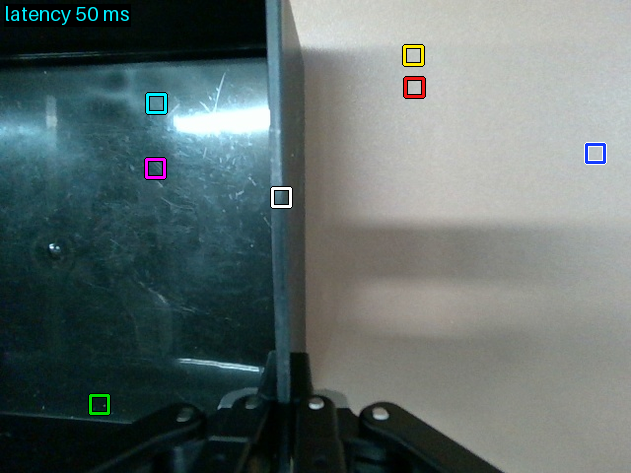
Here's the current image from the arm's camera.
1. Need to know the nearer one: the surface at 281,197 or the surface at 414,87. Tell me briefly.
It looks like the surface at 281,197 is nearer.
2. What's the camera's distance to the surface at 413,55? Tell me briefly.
That's 0.194 m.
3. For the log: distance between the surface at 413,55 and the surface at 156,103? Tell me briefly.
roughly 0.139 m
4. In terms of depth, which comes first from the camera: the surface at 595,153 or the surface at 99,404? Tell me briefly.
I'd say the surface at 595,153.
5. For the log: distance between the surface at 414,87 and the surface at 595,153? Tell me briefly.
I'd say 0.097 m.
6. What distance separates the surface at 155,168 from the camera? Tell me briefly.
Close to 0.212 m.
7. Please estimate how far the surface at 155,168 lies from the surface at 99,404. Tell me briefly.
Best guess: 0.154 m.
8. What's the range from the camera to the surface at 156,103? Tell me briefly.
I'd say 0.206 m.
